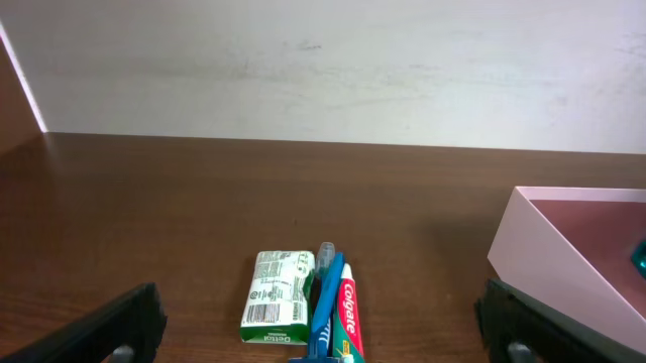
[request] how much further does the gripper need to advance to be level with the toothpaste tube @ x=346, y=334
I need it in m.
[reply] About 0.105 m, forward only.
[request] Say whether I should move up or down, in my camera's view, to point at the toothpaste tube @ x=346, y=334.
[reply] It's down.
[request] how much do we shift the wrist sideways to center the fingers on the toothpaste tube @ x=346, y=334
I need it in m.
[reply] Around 0.018 m to the right.
